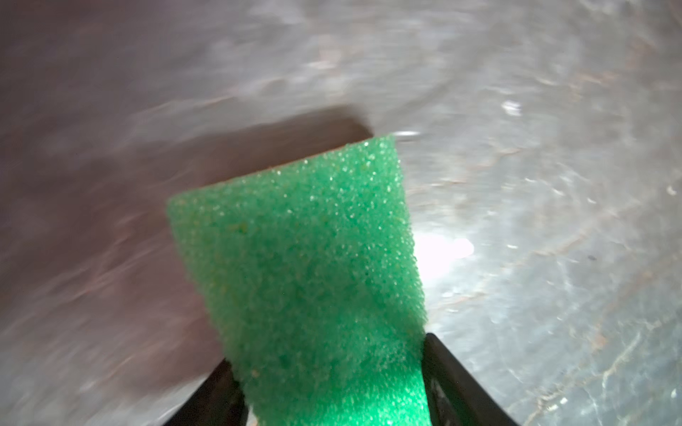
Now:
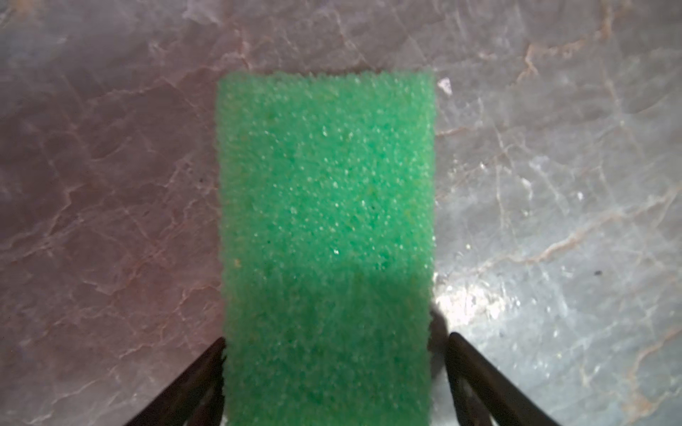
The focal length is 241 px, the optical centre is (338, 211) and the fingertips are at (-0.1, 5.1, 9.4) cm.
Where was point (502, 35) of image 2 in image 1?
[562, 62]
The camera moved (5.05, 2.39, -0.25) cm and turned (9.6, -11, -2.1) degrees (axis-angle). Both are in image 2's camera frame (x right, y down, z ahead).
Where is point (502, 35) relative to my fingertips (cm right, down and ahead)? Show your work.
In image 1: (562, 62)
Lens distortion: small
Without the rotation = (562, 62) rotated by (-9.6, 11, 2.1) degrees = (645, 97)
Disparity in x = 645 - 502 = 143 px
Pixels from centre = 645 - 338 = 307 px
Depth = (focal length · move right - pixels from centre · move ahead) / disparity = (241 · 5.05 - 307 · (-0.25)) / 143 = (1217.05 - (-76.75)) / 143 = 1293.8 / 143 = 9.0 cm
Right of the camera ≈ 6.1 cm
Down from the camera ≈ -6.1 cm
From the fingertips = (right, down, depth) - fingertips = (6.1, -6.1, 9.0) - (-0.1, 5.1, 9.4) = (6.2, -11.2, -0.4) cm
If I closed now, would that point be between the fingertips? no
